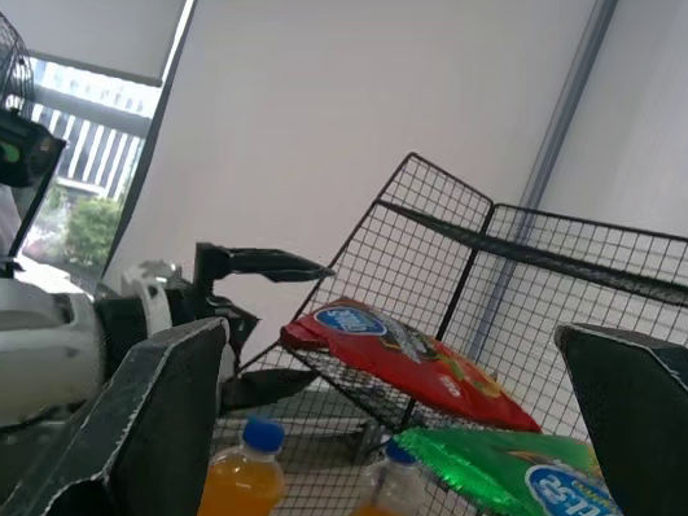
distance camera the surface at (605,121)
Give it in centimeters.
82.3 centimeters.
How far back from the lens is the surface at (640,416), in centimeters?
7.4 centimeters.
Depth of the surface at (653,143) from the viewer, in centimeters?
75.6 centimeters.
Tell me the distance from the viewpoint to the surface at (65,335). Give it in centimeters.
26.5 centimeters.
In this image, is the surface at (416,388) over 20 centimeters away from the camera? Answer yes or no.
Yes.
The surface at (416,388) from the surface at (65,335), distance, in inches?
7.7 inches.
